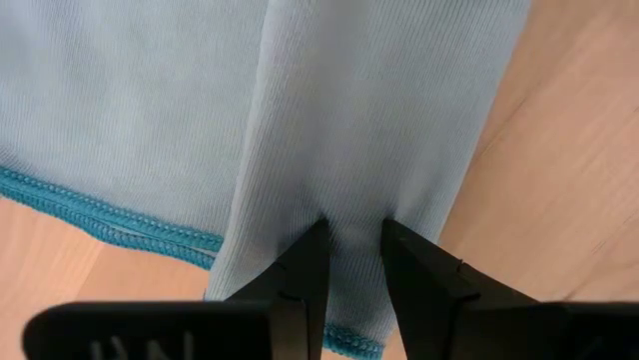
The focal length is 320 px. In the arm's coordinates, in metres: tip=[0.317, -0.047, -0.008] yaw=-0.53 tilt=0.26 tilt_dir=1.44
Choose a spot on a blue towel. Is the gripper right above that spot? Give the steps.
Blue towel: at (348, 216)
Spot straight below the gripper: (352, 239)
Offset right in the picture ~ -0.001 m
Offset up in the picture ~ 0.008 m
Picture right, in the arm's axes = (cos(yaw), sin(yaw)) = (cos(-0.53), sin(-0.53)) = (0.863, -0.506)
Picture up, in the arm's axes = (-sin(yaw), cos(yaw)) = (0.506, 0.863)
Move = offset right * picture right + offset up * picture up = -0.001 * (0.863, -0.506) + 0.008 * (0.506, 0.863) = (0.003, 0.007) m
Target = tip + move = (0.317, -0.047) + (0.003, 0.007) = (0.320, -0.040) m
Distance to move = sqrt(0.003**2 + 0.007**2) = 0.008 m
Lined up (within 0.02 m)? 0.008 < 0.02, so yes
